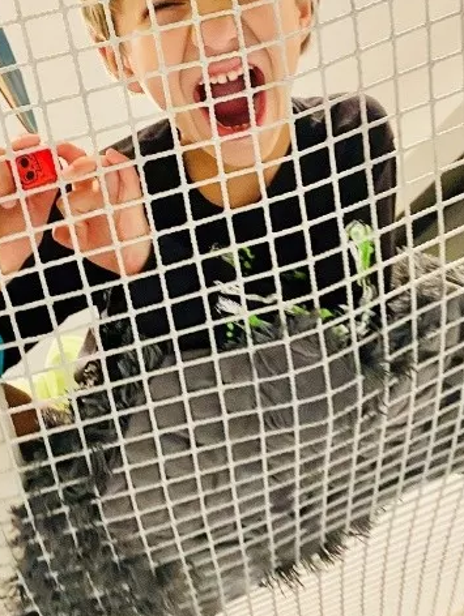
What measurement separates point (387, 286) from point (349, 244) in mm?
30

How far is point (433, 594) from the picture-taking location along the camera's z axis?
0.65 meters

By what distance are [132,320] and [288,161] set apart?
0.08 m

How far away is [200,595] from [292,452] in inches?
3.9

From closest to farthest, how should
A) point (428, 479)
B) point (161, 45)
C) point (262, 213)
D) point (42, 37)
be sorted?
point (161, 45)
point (262, 213)
point (428, 479)
point (42, 37)

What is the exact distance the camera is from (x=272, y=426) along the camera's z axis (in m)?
0.41

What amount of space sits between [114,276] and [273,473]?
0.11 meters

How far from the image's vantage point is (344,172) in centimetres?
34

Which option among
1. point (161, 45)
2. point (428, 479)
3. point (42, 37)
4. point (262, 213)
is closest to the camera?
point (161, 45)

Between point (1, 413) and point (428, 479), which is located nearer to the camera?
point (1, 413)

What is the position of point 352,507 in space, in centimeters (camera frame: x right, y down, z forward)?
(6, 9, 48)

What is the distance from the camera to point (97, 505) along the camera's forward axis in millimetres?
394

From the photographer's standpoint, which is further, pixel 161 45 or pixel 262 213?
pixel 262 213

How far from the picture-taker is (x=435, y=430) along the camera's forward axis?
45cm

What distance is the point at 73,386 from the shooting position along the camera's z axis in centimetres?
37

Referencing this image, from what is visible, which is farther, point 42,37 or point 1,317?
point 42,37

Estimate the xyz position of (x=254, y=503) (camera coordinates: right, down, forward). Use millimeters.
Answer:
(9, 83, 434)

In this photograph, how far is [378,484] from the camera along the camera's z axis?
18.5 inches

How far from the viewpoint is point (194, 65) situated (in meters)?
0.31

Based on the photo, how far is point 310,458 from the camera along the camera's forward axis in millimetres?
427

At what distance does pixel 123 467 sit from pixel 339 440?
0.10 meters

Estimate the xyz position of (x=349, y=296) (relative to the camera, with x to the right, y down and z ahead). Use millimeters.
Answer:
(45, -4, 381)

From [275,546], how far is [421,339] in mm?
128
